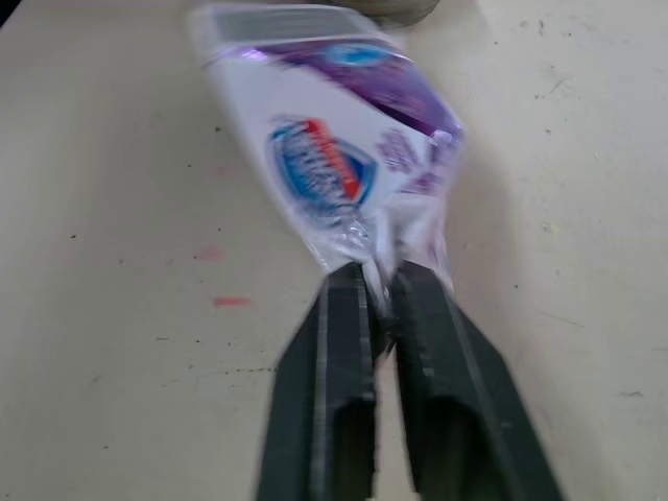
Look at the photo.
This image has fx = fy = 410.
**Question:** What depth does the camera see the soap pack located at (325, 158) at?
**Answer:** 4.3 in.

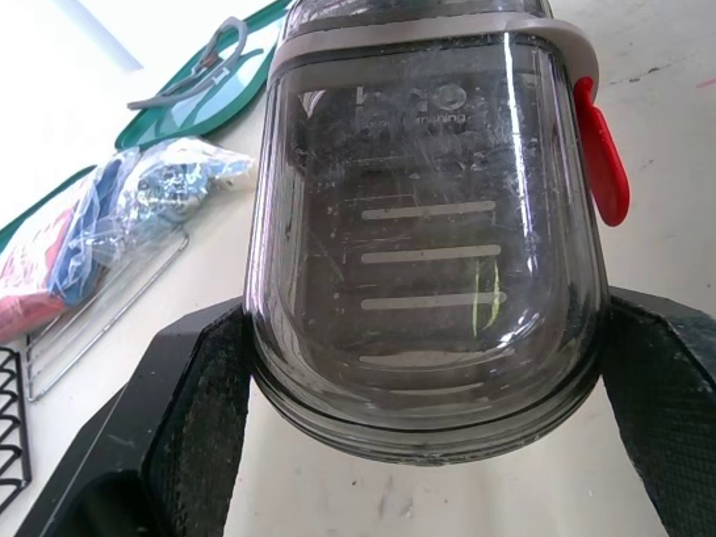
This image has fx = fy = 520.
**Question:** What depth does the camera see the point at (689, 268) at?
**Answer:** 6.2 in.

